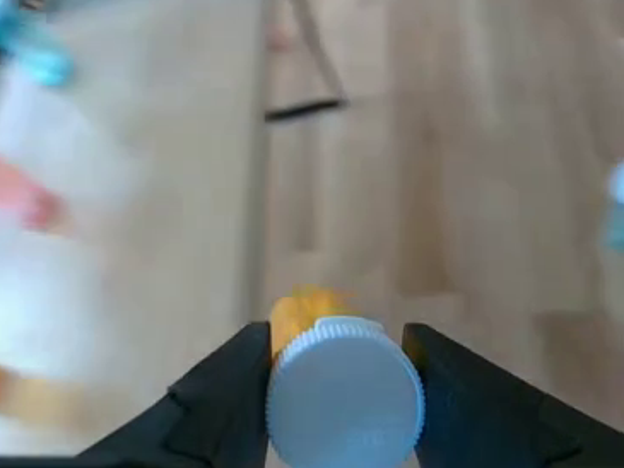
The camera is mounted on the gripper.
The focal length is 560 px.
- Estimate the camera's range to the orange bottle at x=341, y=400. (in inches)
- 3.3 inches
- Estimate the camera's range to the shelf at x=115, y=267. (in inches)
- 10.0 inches
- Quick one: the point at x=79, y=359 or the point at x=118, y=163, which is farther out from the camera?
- The point at x=118, y=163
